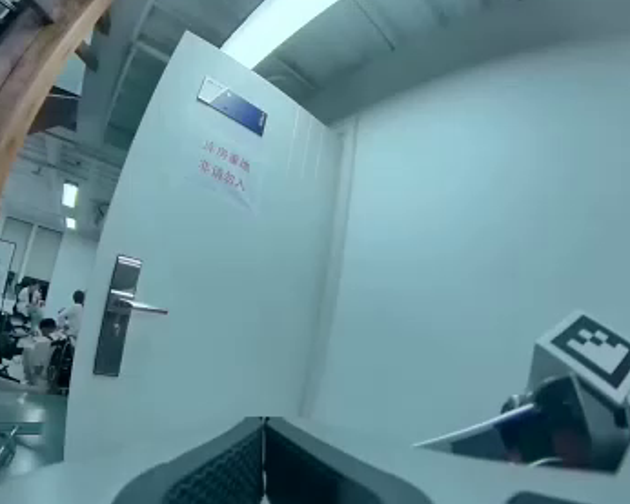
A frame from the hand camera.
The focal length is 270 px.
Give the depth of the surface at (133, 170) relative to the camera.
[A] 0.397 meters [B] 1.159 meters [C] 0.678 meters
C
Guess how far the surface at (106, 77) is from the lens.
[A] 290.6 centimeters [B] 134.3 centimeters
B
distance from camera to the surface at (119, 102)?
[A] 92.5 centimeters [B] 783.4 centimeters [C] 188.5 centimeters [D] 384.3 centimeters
C
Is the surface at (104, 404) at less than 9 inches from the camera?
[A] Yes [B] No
B
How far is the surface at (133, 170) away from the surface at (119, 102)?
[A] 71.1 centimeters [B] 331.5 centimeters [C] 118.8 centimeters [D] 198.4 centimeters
D
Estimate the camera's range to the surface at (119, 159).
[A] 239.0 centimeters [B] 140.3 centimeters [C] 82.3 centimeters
A
